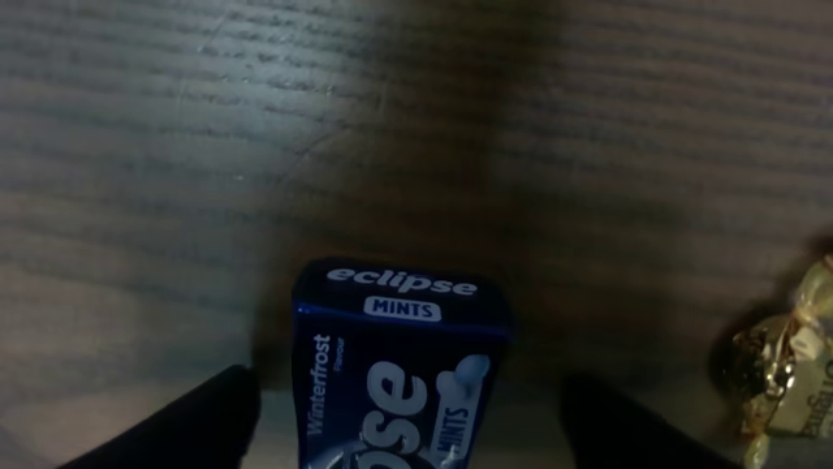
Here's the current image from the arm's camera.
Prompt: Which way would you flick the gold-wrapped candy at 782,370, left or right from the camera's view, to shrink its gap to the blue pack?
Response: left

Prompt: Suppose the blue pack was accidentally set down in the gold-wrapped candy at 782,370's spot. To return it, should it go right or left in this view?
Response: left

